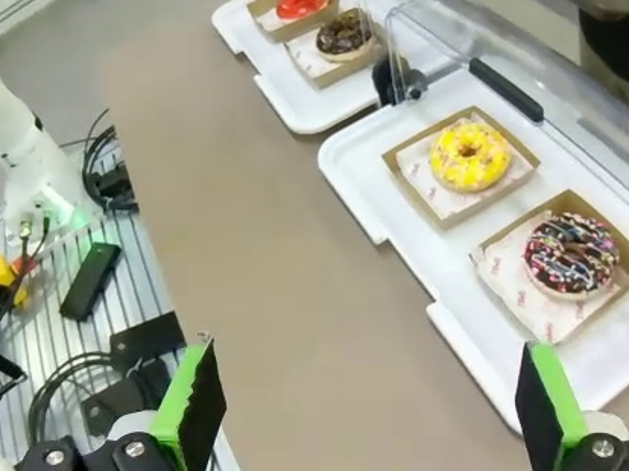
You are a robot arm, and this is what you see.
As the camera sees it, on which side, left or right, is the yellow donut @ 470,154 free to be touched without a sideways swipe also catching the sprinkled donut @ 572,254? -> left
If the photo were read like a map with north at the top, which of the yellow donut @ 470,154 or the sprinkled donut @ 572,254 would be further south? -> the sprinkled donut
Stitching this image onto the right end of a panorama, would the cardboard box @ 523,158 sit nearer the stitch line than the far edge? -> no
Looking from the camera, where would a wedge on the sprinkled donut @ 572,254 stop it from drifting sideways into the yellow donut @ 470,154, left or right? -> left
